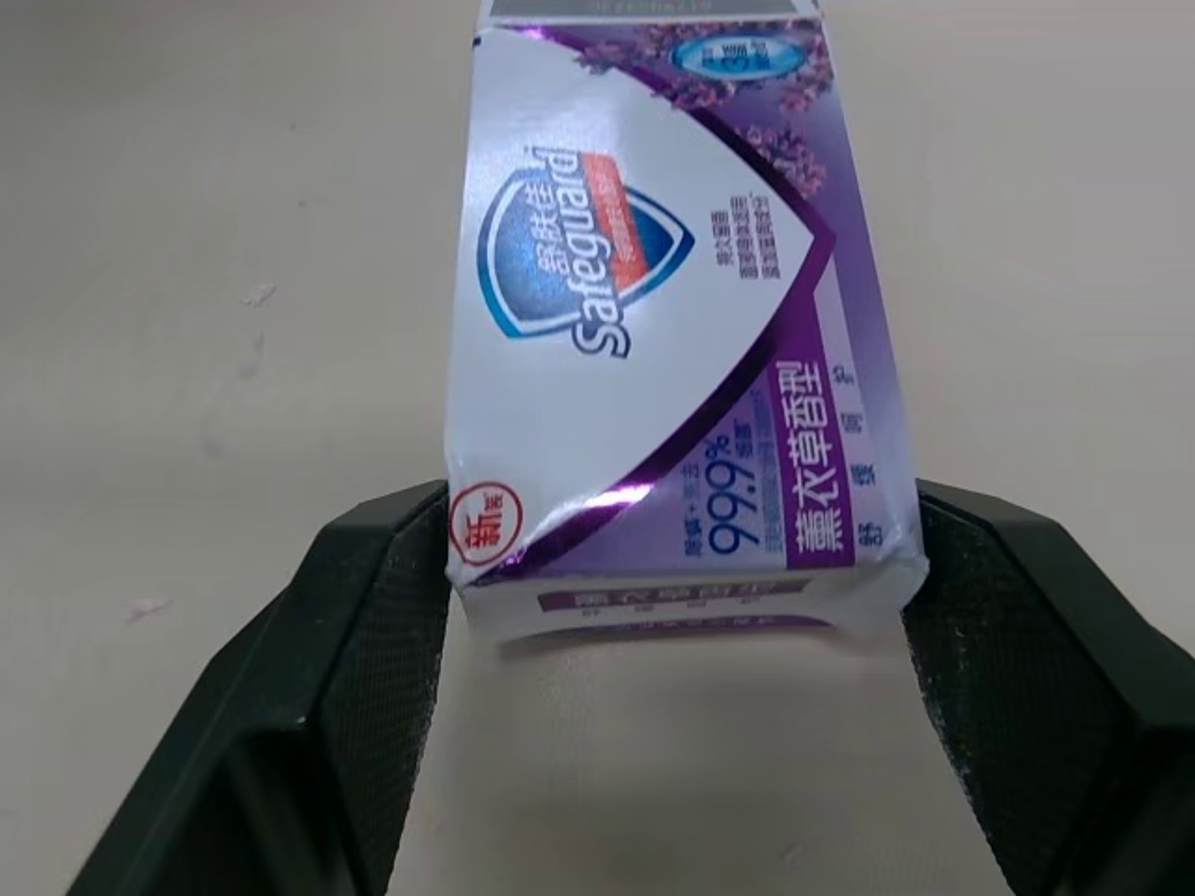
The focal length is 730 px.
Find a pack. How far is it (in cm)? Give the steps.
Pixel: (673, 318)
Opposite edges: (453, 323), (884, 311)
Apparent size = √((884 − 453)² + (323 − 311)²) = 431 px
True size ≈ 5.5 cm
Depth = focal length × true size / apparent size = 730 × 5.5 / 431 = 9.3 cm
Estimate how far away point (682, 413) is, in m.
0.085
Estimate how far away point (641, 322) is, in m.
0.092
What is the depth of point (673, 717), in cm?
10.5
